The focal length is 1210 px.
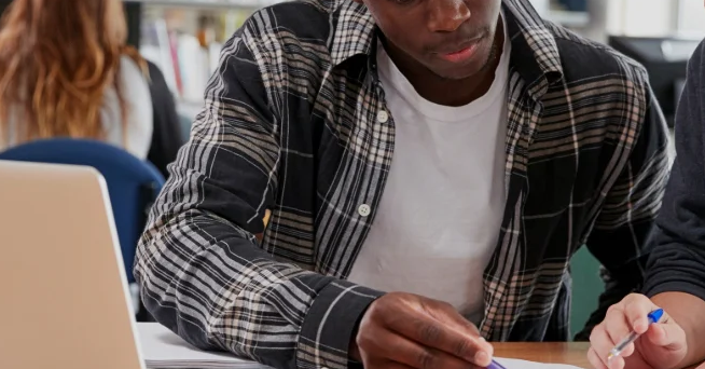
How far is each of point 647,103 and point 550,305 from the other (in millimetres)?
309

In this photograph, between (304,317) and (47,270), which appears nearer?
(47,270)

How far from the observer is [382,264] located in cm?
162

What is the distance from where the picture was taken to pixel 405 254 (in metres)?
1.60

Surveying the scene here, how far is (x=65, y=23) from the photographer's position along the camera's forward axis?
3.24m

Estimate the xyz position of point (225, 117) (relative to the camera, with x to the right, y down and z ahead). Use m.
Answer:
(-0.16, -0.08, 1.52)

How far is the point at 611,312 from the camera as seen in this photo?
119 cm

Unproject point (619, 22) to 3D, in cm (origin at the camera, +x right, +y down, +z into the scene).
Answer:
(116, -71, 521)

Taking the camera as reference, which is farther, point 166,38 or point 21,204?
point 166,38

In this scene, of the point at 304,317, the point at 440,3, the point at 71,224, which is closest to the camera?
the point at 71,224

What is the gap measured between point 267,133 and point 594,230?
49 cm

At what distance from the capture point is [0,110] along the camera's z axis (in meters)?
3.17

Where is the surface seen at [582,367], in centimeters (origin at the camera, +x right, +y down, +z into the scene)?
(23, 18, 120)

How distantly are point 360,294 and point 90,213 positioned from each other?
0.36 m

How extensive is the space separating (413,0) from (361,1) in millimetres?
181

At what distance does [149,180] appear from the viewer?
2.37m

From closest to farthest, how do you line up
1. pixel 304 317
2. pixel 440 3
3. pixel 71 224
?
pixel 71 224
pixel 304 317
pixel 440 3

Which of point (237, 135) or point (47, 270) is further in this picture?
point (237, 135)

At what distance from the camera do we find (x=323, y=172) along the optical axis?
1.59 m

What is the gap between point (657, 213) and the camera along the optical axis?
5.41ft

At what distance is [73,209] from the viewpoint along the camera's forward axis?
854mm

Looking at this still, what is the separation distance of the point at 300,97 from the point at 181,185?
0.23m

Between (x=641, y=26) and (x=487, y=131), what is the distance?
3.85m
